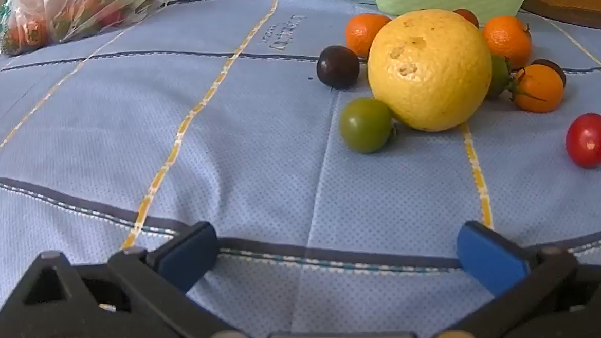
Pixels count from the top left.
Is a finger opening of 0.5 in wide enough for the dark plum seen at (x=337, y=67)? nope
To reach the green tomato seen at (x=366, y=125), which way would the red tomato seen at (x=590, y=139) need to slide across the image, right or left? left
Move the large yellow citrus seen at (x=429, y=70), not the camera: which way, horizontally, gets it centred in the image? left
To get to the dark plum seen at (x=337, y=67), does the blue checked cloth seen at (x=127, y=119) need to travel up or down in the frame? up
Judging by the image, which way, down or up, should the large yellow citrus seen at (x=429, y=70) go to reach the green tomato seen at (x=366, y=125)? down
